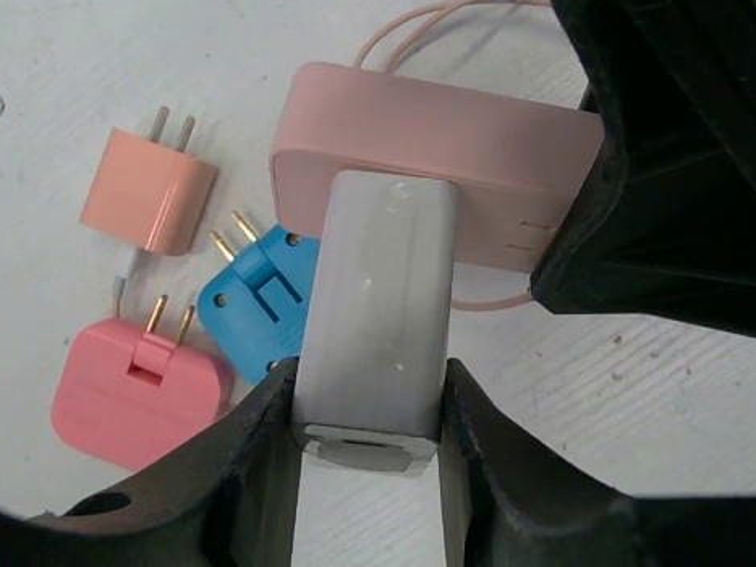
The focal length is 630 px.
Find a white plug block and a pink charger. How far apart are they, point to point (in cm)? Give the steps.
White plug block: at (373, 362), depth: about 11.7 cm
Pink charger: at (138, 392), depth: about 25.5 cm
Offset across the image: about 10.9 cm
Depth offset = 25.5 - 11.7 = 13.8 cm
Total distance = sqrt(offset across the image^2 + depth offset^2) = sqrt(10.9^2 + 13.8^2) = 17.6 cm
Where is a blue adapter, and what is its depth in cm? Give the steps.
Location: (254, 308)
Opposite edges: (238, 371), (270, 231)
Apparent span = sqrt((270 - 238)^2 + (371 - 231)^2) = 144 px
Actual span: about 5.9 cm
Distance = focal length * actual span / apparent span = 630 * 5.9 / 144 = 25.8 cm
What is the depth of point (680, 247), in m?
0.13
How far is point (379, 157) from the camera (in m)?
0.14
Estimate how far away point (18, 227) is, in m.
0.28
